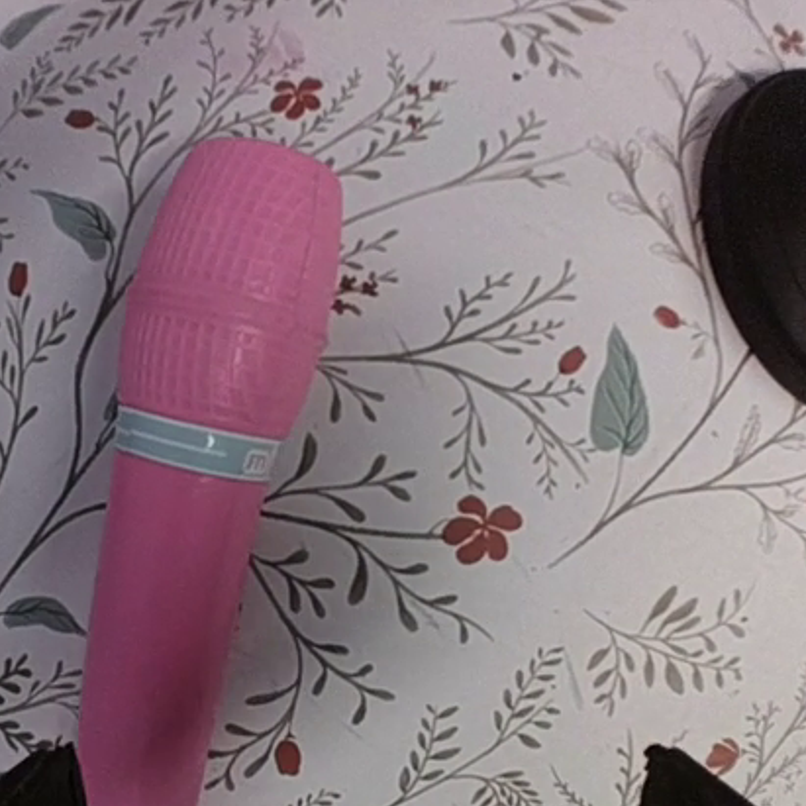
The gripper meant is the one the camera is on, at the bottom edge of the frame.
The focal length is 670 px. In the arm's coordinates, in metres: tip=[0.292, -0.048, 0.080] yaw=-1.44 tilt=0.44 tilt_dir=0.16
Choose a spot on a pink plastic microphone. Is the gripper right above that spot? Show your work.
Pink plastic microphone: pixel (224, 338)
Going straight down, the gripper lands at: (361, 659)
Offset right in the picture ≈ -0.027 m
Offset up in the picture ≈ 0.076 m
Picture right, in the arm's axes = (cos(yaw), sin(yaw)) = (cos(-1.44), sin(-1.44)) = (0.130, -0.991)
Picture up, in the arm's axes = (-sin(yaw), cos(yaw)) = (0.991, 0.130)
Move = offset right × picture right + offset up × picture up = -0.027 × (0.130, -0.991) + 0.076 × (0.991, 0.130) = (0.072, 0.037) m
Goal = tip + move = (0.292, -0.048) + (0.072, 0.037) = (0.364, -0.011) m
Length of the move = √(0.072² + 0.037²) = 0.081 m
Lined up (within 0.02 m)? 0.081 ≥ 0.02, so no
